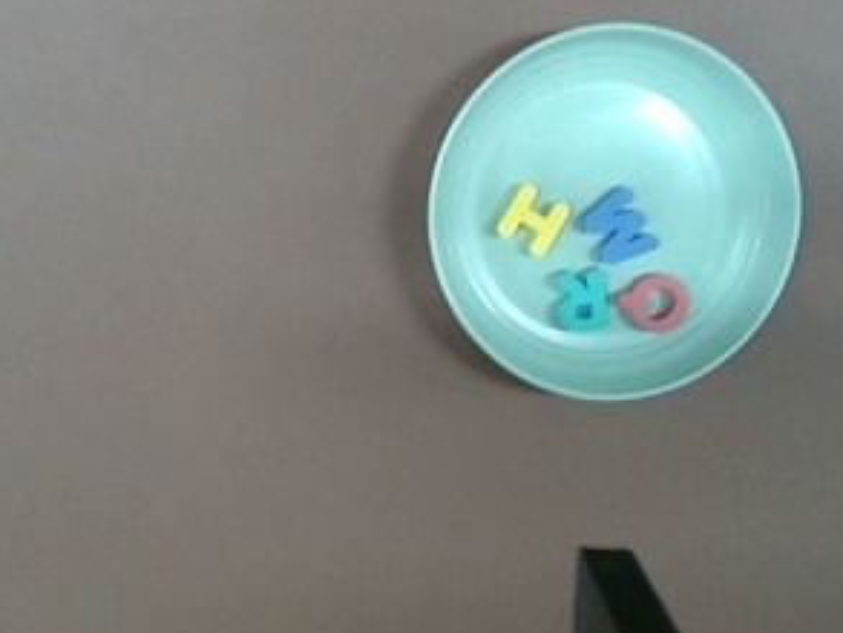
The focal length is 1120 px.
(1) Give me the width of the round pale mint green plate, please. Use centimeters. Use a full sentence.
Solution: To fit around the round pale mint green plate, the fingers should spread 19.8 cm.
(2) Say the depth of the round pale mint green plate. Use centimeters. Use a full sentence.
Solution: The round pale mint green plate sits 60.4 cm from the camera.
